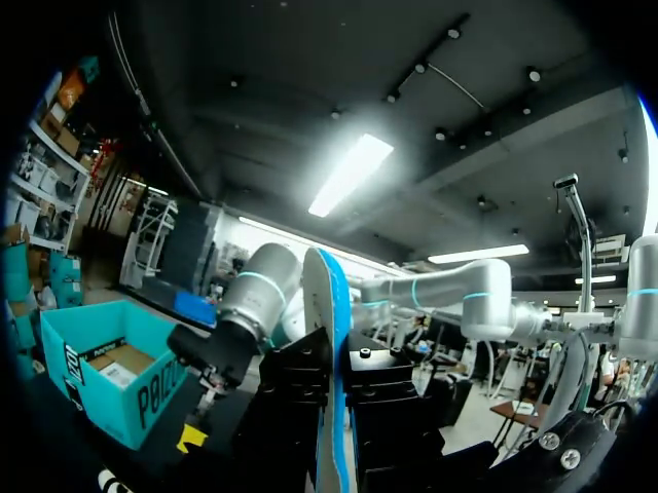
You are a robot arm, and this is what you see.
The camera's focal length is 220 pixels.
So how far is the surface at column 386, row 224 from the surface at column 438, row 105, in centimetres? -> About 267.3 cm.
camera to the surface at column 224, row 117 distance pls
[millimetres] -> About 2161 mm.
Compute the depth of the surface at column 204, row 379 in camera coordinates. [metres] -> About 0.193 m.
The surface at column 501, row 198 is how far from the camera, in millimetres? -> About 2238 mm.
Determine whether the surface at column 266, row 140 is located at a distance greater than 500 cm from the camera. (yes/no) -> No.
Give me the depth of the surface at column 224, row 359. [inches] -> About 8.6 in.
